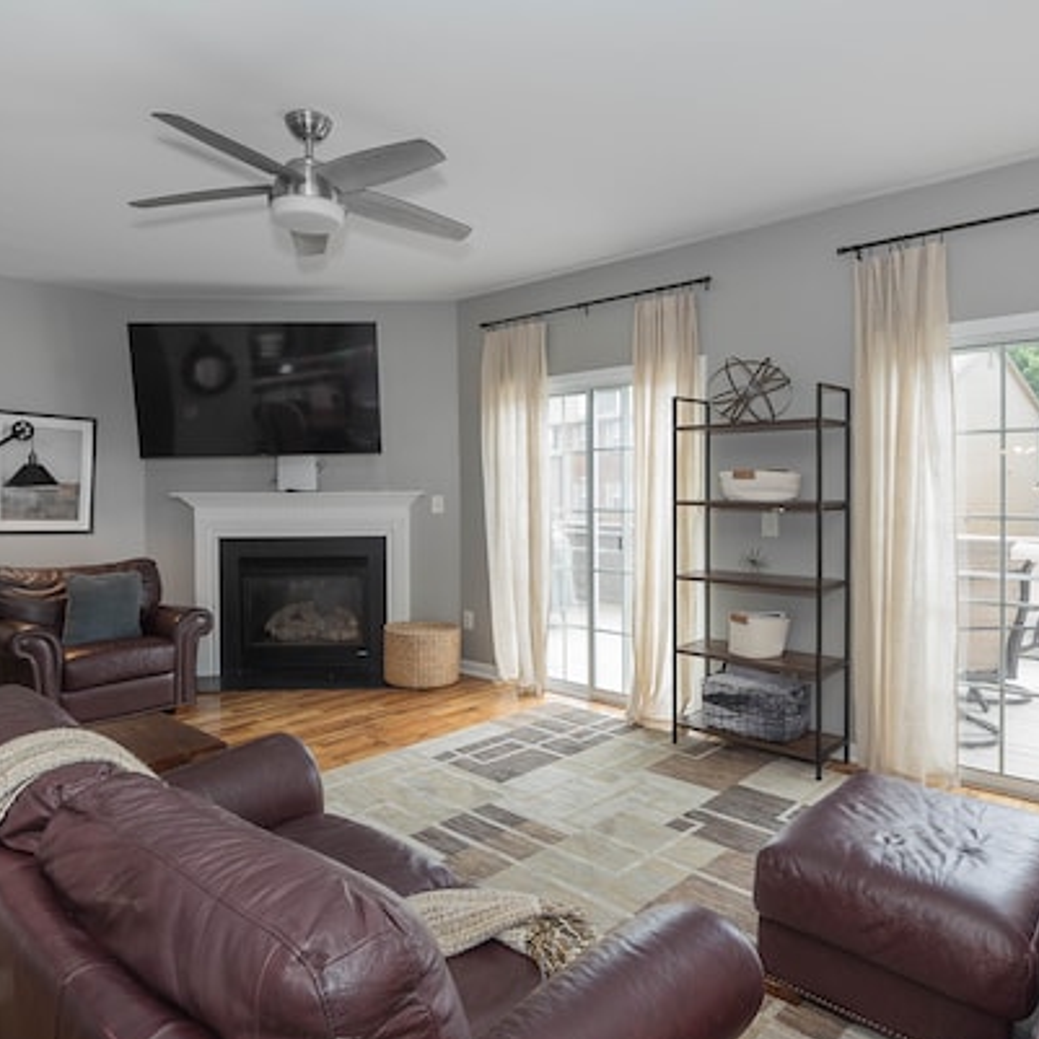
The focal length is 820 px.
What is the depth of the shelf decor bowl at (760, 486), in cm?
401.6
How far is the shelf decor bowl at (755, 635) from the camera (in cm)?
412.5
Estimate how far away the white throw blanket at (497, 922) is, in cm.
163.2
